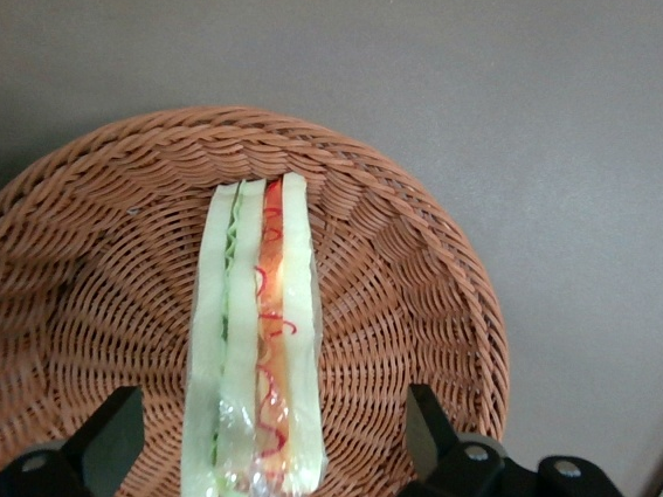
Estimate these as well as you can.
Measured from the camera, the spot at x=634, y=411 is 0.31m away.
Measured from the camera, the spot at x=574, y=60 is 0.27m away.
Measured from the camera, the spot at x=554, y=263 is 0.29m away.
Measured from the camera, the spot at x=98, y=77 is 0.25m away.
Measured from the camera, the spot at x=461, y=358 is 0.25m away.
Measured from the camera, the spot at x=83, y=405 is 0.27m away.
